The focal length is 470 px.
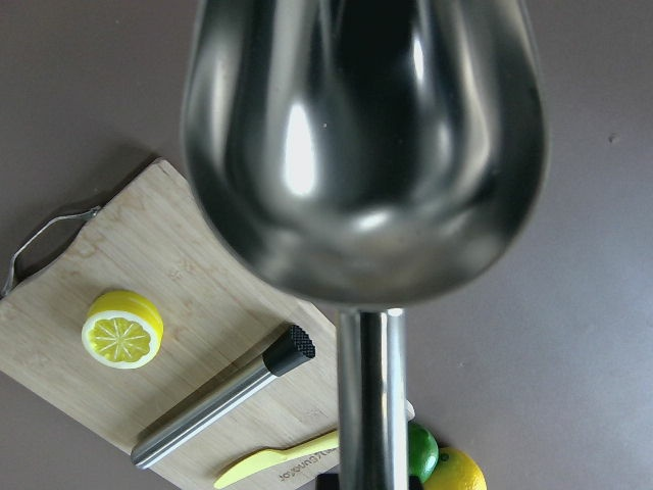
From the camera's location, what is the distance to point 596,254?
0.413 metres

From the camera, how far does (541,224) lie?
39.6 centimetres

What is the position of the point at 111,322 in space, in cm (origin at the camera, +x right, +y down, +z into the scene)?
(-16.6, 6.0, 36.3)

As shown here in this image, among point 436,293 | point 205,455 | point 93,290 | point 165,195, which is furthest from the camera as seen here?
point 205,455

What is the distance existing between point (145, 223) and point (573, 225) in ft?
1.140

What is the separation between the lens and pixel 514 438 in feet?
1.660

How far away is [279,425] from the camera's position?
44.8cm

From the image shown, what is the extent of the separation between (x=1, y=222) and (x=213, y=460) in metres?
0.287

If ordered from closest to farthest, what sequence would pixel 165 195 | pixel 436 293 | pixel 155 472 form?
pixel 436 293 → pixel 165 195 → pixel 155 472

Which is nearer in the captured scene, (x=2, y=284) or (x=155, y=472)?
(x=2, y=284)

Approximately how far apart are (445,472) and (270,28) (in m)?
0.453

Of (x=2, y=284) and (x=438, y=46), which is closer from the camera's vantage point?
(x=438, y=46)

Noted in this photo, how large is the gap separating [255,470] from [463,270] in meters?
0.410

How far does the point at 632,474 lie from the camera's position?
1.797ft

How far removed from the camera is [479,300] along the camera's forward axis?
424 millimetres

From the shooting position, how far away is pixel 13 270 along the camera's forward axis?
0.371 metres

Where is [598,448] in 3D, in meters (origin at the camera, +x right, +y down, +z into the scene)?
(0.301, 0.228, 0.523)

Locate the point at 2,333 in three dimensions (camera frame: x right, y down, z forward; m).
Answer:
(-0.265, 0.073, 0.383)

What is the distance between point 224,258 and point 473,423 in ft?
1.034

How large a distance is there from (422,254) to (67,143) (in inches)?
12.17

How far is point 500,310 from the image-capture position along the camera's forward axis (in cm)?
43.1

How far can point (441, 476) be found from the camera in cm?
46.1
